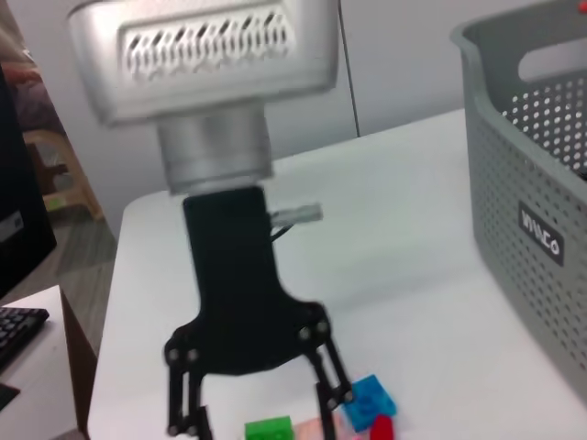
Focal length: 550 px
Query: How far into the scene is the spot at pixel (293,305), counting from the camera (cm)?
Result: ~29.1 centimetres
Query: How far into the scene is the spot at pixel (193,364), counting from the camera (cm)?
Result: ~29.3 centimetres
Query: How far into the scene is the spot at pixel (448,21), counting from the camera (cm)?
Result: ~74.9 centimetres
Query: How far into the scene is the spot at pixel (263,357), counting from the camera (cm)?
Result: ~29.4 centimetres
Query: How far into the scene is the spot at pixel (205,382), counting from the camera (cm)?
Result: ~44.4 centimetres
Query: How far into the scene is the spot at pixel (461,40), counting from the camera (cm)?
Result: ~40.8 centimetres
